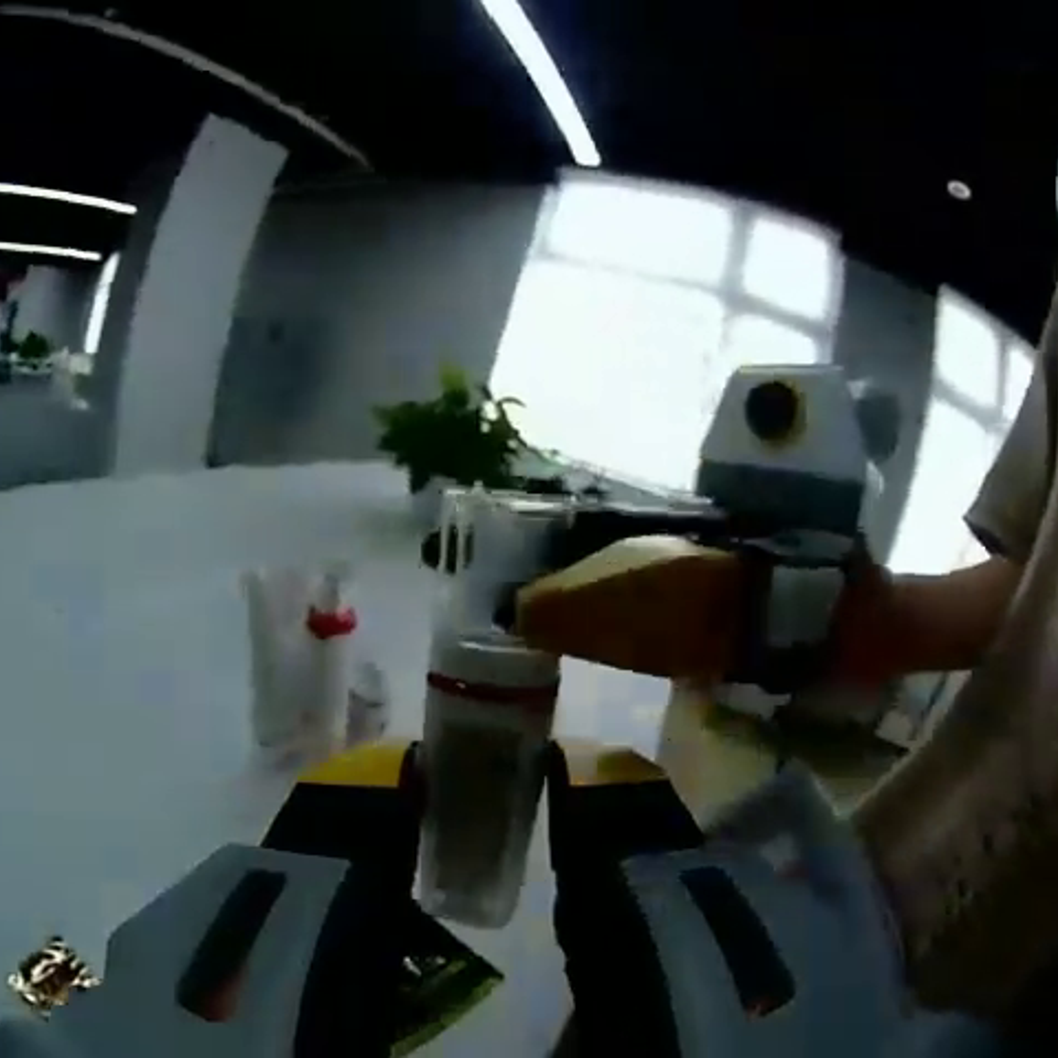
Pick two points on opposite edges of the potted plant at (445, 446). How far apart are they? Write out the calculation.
Actual span ≈ 27.1 cm
Opposite edges: (406, 469), (506, 412)
Span in the image = sqrt((506 - 406)^2 + (469 - 412)^2) = 115 px
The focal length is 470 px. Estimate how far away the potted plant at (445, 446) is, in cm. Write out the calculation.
Depth = focal length * actual span / span in the image = 470 * 27.1 / 115 = 110.8 cm
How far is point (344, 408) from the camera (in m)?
2.755
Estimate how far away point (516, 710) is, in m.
0.092
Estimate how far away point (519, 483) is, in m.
1.168
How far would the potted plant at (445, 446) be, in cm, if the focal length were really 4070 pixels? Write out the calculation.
Depth = focal length * actual span / span in the image = 4070 * 27.1 / 115 = 959.1 cm
